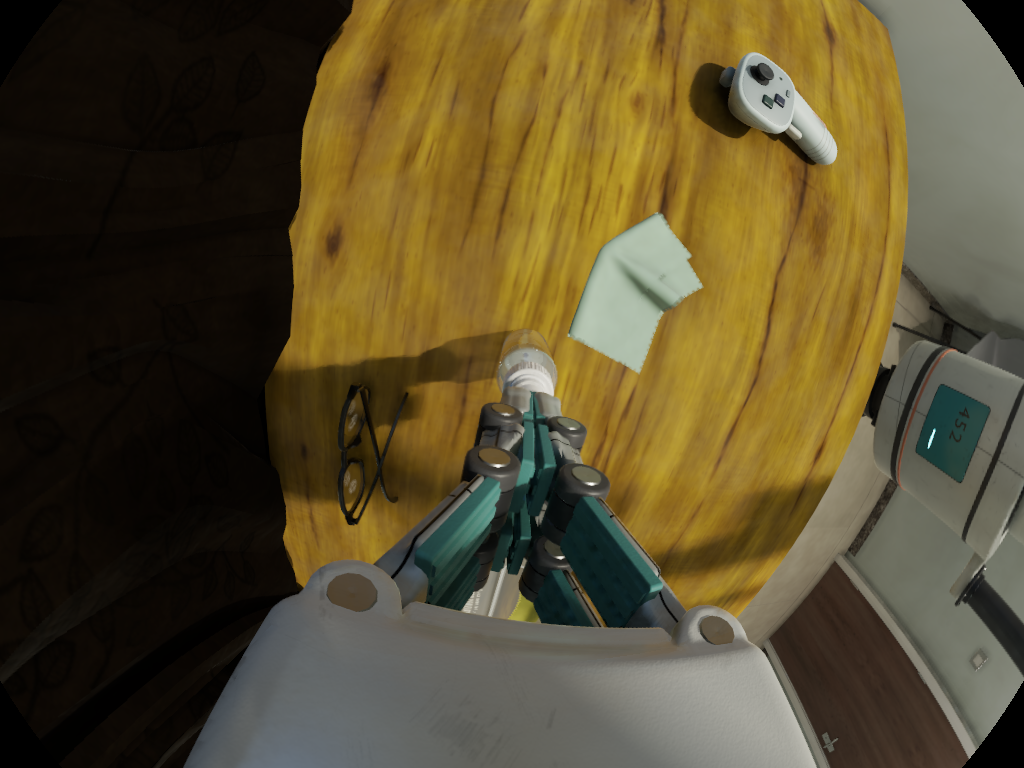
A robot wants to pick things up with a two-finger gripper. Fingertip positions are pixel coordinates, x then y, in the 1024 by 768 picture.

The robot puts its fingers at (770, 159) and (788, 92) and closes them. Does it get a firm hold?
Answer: Yes

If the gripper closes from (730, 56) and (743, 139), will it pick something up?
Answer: Yes

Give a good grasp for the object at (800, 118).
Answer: [[769, 77], [800, 155]]

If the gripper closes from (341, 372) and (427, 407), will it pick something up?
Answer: No

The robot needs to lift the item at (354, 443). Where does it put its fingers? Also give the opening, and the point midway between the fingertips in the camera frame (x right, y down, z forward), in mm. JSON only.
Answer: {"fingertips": [[328, 445], [419, 459]], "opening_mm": 86, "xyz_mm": [-120, 59, 286]}

